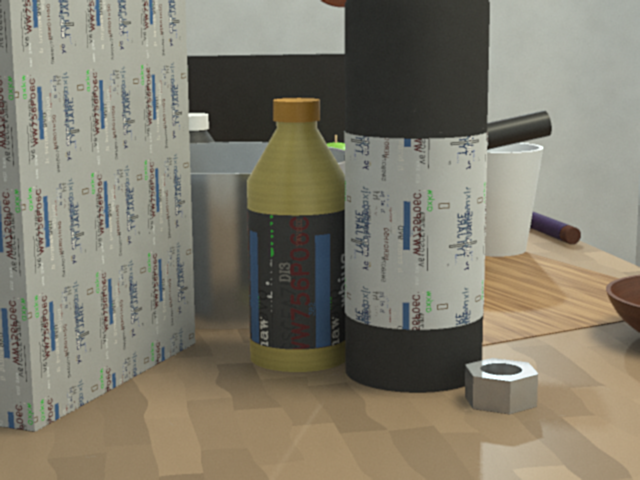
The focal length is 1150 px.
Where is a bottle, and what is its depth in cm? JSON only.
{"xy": [296, 246], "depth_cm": 72.5}
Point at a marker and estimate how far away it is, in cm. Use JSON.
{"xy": [555, 228], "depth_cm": 115.5}
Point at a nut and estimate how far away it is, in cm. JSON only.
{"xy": [501, 386], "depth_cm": 66.3}
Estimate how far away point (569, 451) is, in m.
0.61
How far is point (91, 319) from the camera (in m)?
0.69
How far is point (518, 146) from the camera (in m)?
1.12
